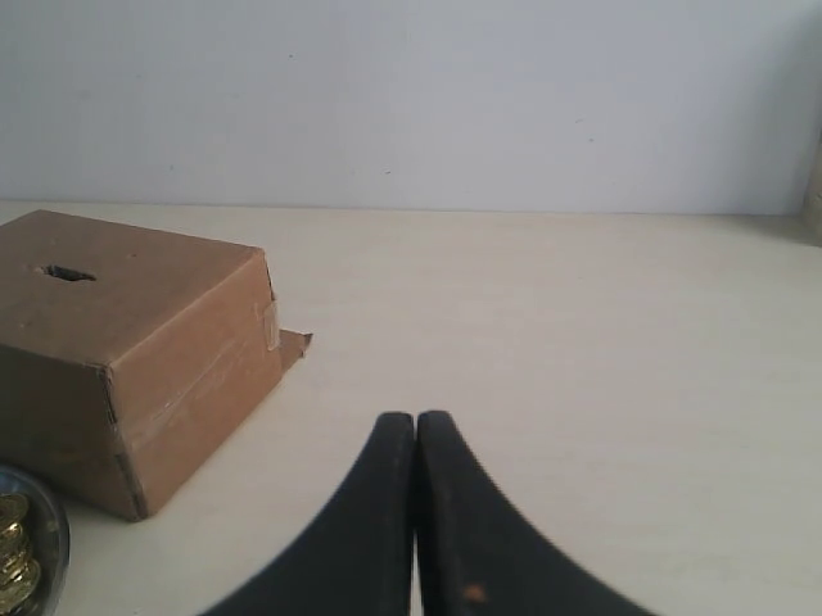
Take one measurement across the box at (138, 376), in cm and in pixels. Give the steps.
Actual size: about 17.3 cm
Endpoints: (115, 515), (164, 231)
Size in pixels = sqrt((164 - 115)^2 + (515 - 231)^2) = 288 px
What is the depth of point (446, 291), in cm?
54.7
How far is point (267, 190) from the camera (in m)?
0.710
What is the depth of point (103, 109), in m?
0.685
